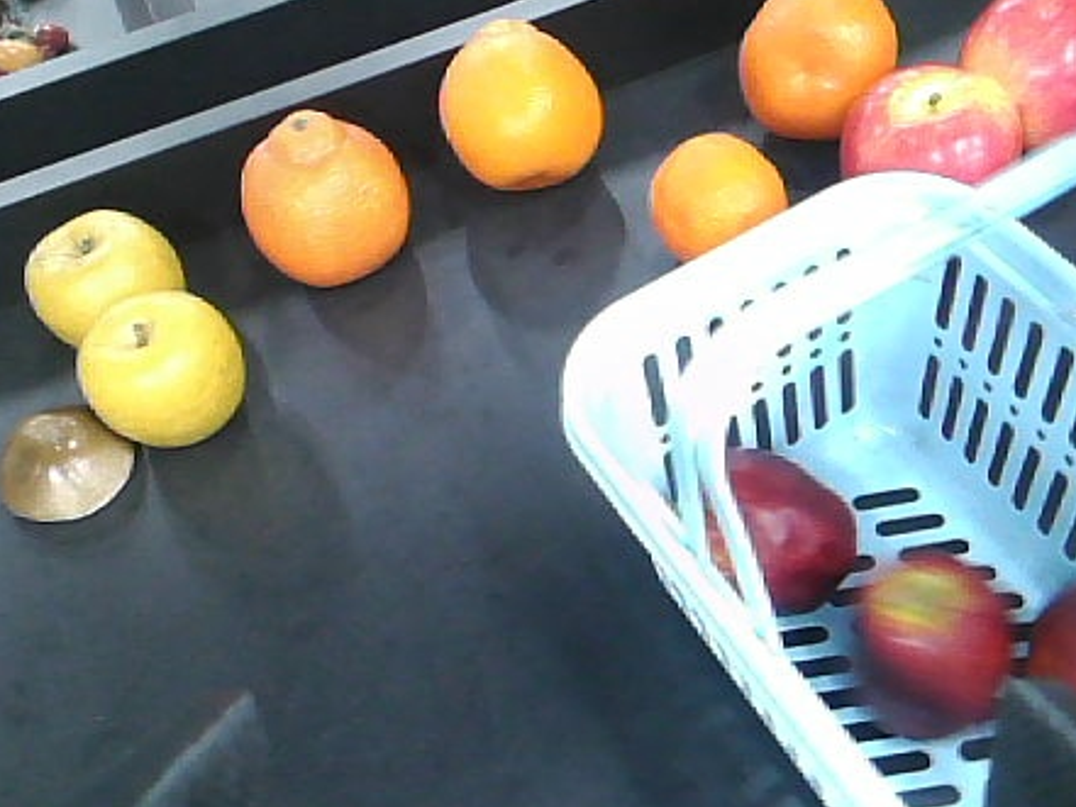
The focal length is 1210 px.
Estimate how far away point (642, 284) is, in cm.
69.6
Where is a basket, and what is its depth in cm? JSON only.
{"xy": [899, 337], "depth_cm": 55.9}
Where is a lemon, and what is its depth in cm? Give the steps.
Position in the image: (162, 362)
Opposite edges: (161, 291), (161, 444)
Size in the image = 444 − 291 = 153 px
True size ≈ 8.1 cm
Distance from the camera = focal length × true size ÷ size in the image = 1210 × 8.1 ÷ 153 = 64.1 cm
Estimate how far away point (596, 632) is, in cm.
56.9
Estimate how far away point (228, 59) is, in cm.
79.8
